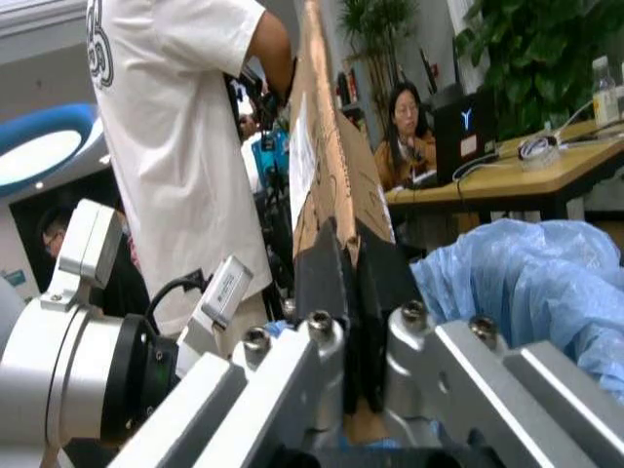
Is it the case that point x=177, y=71 lies farther from the camera than point x=442, y=150? (Y/N)
Answer: N.
Is it the case that point x=460, y=143 lies farther from the camera than point x=370, y=52? (Y/N)
Answer: N.
Is it the case that point x=162, y=274 lies farther from the camera than point x=421, y=230? (Y/N)
Answer: N.
dist point x=162, y=274 to point x=404, y=52?
Answer: 3.37 metres.
